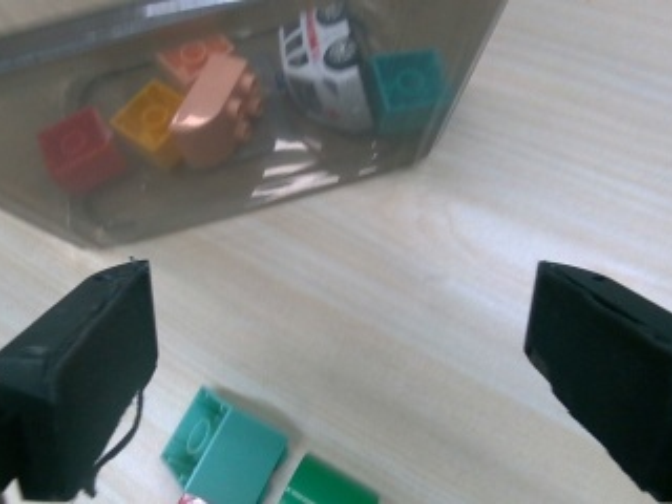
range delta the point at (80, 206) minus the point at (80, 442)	10.6 centimeters
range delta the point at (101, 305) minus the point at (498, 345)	-12.6 centimeters
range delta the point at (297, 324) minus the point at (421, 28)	5.7 centimeters
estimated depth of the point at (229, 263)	21.4 centimeters
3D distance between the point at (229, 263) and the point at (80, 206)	7.0 centimeters
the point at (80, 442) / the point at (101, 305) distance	2.1 centimeters
